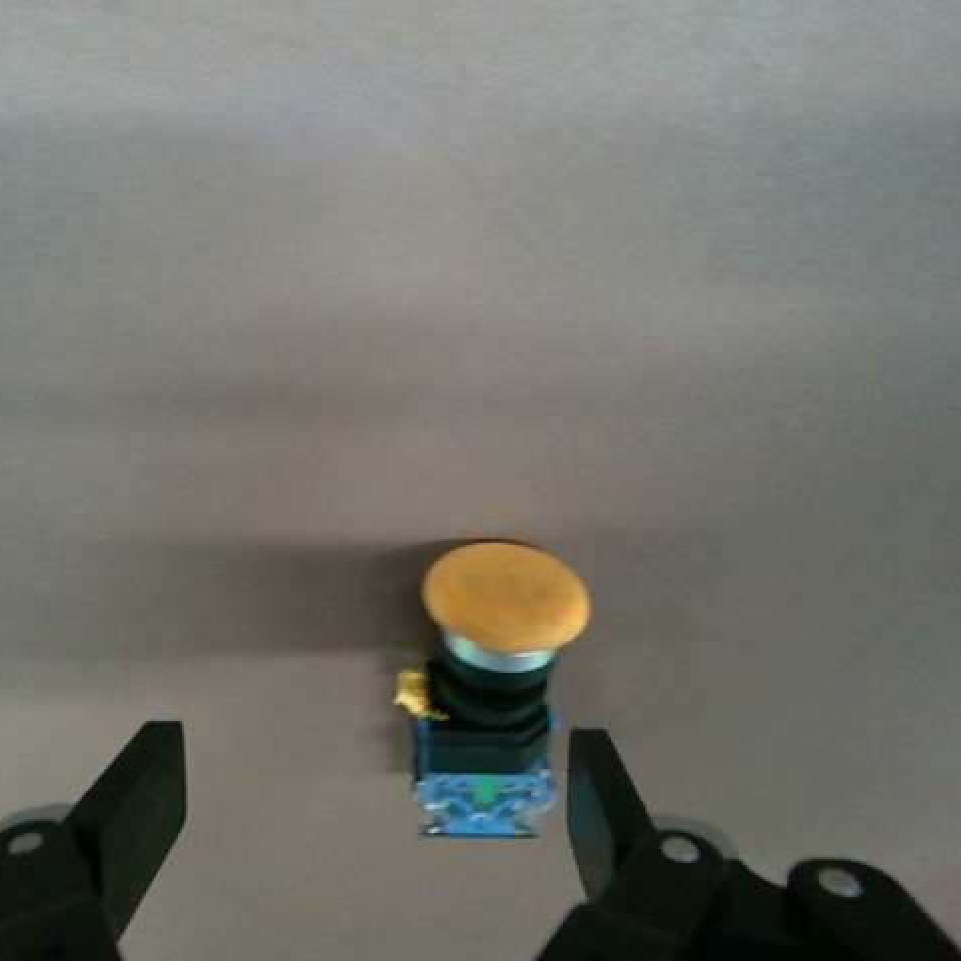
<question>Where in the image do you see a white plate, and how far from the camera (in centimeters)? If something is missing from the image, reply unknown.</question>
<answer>unknown</answer>
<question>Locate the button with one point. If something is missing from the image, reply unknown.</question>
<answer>(499, 691)</answer>
